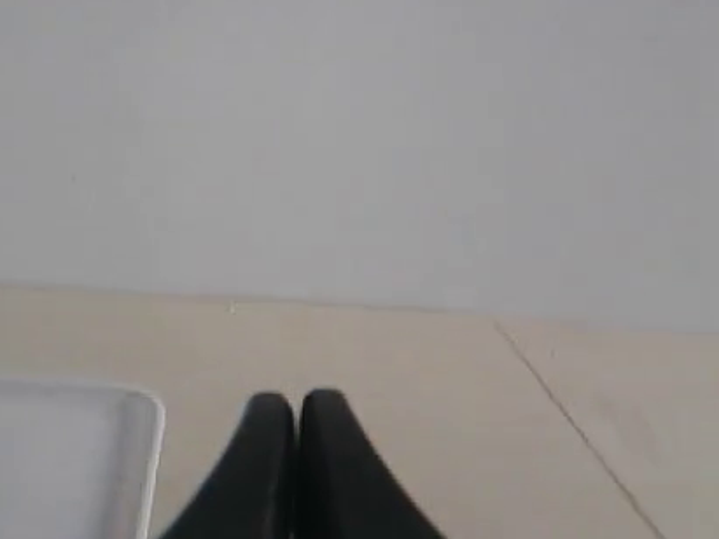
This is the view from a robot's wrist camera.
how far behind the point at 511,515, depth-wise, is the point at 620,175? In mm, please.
roughly 183 millimeters

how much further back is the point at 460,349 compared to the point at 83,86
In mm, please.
roughly 121 millimeters

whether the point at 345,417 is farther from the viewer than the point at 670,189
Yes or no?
no

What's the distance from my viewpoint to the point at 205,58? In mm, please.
roughly 627 millimeters

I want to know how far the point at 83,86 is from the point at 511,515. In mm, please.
roughly 418 millimeters

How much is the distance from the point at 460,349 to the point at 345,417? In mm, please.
roughly 638 millimeters

